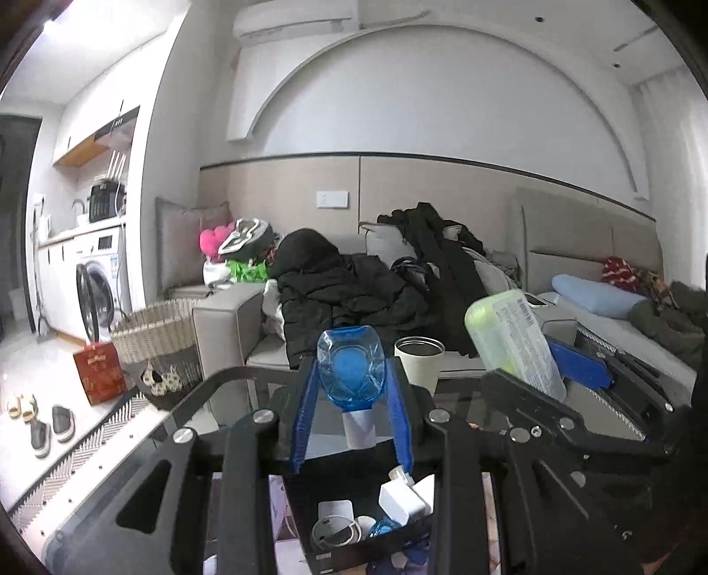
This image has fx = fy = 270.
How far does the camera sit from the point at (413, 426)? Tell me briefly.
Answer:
Somewhere near 3 inches.
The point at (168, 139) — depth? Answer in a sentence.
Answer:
I'd estimate 43 inches.
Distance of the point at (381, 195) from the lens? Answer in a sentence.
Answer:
Its depth is about 56 inches.
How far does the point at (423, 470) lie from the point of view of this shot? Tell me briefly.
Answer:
Somewhere near 3 inches.
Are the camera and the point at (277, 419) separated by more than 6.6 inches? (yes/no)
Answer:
No.
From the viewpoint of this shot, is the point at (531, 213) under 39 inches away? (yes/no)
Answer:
No.
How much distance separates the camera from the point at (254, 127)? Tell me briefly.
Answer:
56 inches or so.
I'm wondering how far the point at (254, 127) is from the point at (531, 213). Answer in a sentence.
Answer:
They're about 69 inches apart.
